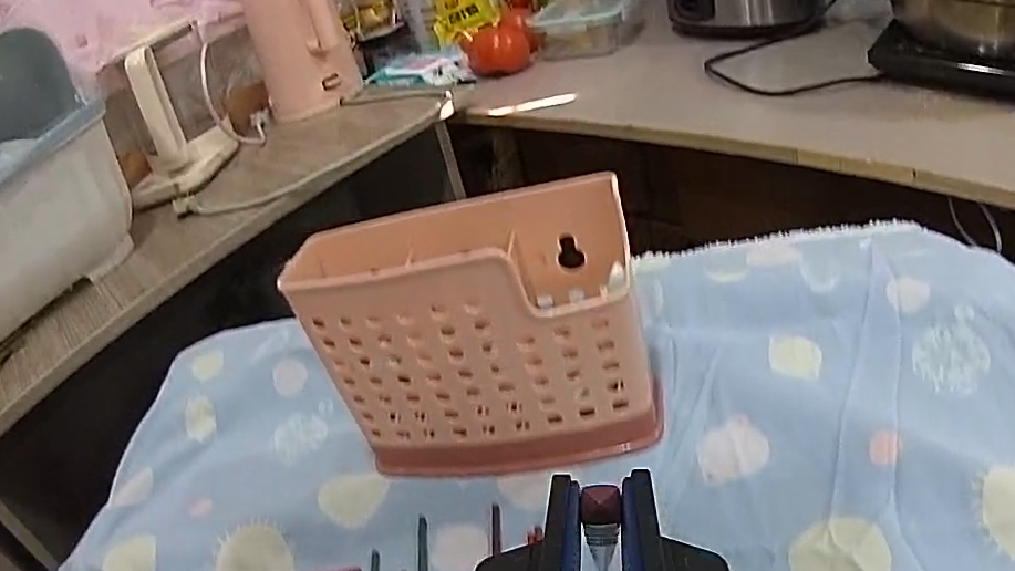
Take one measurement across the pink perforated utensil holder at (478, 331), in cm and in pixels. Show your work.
Actual size ≈ 15.9 cm
Opposite edges: (442, 206), (495, 473)
Size in pixels = √((495 - 442)² + (473 - 206)²) = 272 px
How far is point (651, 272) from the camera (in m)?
0.510
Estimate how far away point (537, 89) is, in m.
0.880
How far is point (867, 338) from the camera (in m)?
0.412
